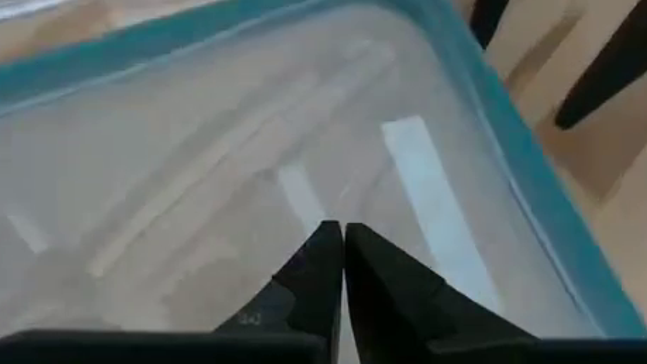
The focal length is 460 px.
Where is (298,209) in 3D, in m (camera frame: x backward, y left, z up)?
(-0.196, 0.011, -0.012)

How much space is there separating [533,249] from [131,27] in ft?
0.679

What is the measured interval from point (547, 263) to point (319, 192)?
0.108 meters

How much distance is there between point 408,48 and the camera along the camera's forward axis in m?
0.229

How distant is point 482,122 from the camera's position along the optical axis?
22.8cm

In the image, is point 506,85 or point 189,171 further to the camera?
point 506,85

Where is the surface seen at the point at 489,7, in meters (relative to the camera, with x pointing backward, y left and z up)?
(-0.175, -0.063, 0.066)

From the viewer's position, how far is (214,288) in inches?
7.07

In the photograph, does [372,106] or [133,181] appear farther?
[372,106]

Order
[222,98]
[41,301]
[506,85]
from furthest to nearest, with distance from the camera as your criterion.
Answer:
[506,85], [222,98], [41,301]

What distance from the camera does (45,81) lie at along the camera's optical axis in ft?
0.604

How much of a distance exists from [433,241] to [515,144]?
0.211 feet

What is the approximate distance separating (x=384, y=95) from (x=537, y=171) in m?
0.080

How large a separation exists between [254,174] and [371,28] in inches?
3.77

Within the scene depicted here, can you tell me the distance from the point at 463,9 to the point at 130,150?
0.598ft

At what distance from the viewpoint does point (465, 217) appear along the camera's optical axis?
21.2 centimetres

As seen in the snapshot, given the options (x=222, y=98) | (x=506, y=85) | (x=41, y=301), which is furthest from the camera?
(x=506, y=85)

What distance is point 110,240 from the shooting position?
0.176 metres

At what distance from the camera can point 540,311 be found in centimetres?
20.7

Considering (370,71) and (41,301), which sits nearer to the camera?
(41,301)

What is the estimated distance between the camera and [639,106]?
9.76 inches

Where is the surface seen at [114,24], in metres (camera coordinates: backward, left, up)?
(-0.202, 0.097, 0.073)

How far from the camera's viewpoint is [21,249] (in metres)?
0.168
